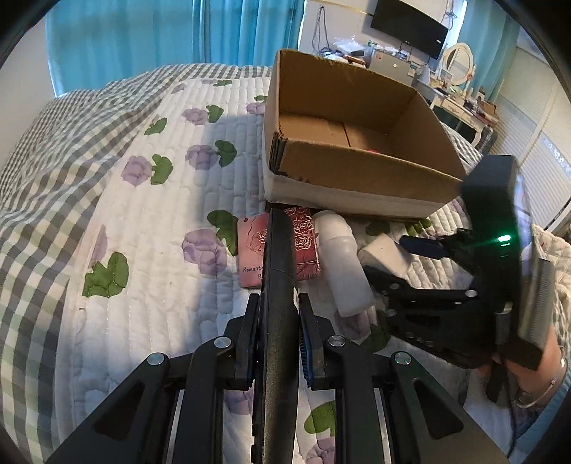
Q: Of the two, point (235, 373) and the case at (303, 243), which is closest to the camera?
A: point (235, 373)
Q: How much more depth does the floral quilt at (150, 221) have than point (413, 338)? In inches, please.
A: 2.0 inches
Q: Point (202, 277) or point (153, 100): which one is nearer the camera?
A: point (202, 277)
